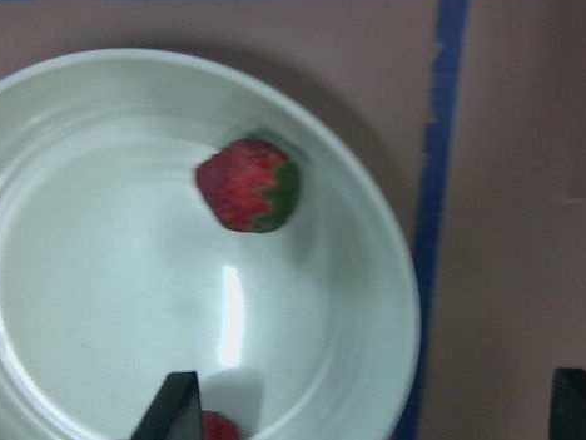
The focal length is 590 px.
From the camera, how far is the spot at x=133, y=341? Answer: roughly 24 centimeters
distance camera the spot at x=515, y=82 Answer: roughly 19 centimeters
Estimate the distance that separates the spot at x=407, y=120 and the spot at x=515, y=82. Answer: roughly 4 centimeters
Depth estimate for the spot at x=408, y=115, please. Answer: roughly 20 centimeters
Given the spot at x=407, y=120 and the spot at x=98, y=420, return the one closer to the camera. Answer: the spot at x=407, y=120
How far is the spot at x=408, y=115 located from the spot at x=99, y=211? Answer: roughly 12 centimeters
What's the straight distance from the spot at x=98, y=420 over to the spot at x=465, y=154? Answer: roughly 18 centimeters
